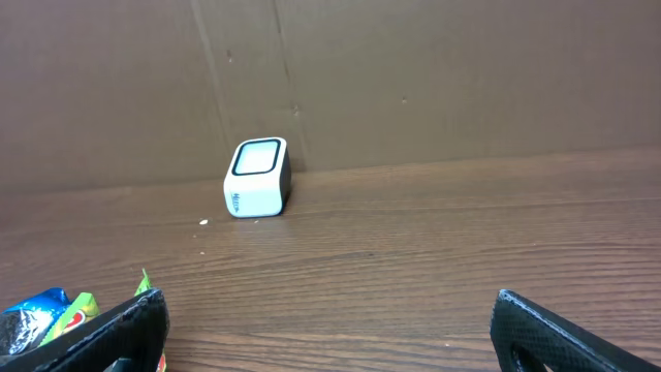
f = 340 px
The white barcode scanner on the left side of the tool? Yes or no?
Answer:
yes
